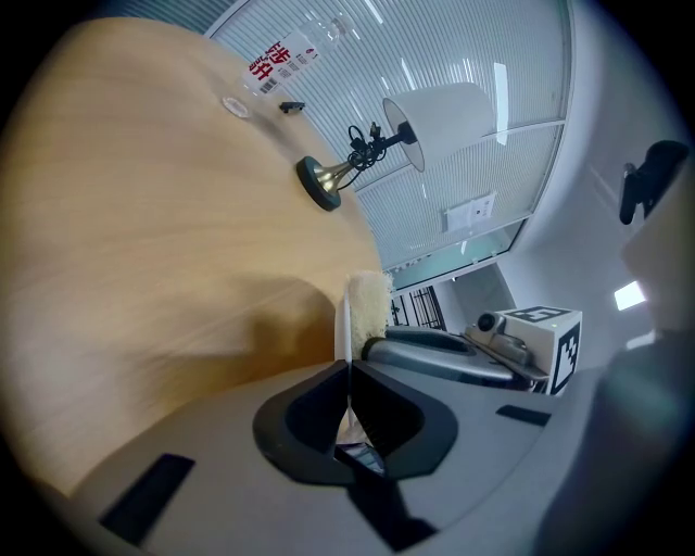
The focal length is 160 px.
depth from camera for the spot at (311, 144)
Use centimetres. 42.7 centimetres
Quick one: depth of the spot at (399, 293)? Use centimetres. 257.3 centimetres
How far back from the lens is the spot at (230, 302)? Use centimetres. 11.7 centimetres
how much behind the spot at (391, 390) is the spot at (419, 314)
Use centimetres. 228.9 centimetres
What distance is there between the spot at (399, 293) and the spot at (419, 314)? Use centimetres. 45.9 centimetres
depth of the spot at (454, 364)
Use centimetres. 8.4 centimetres
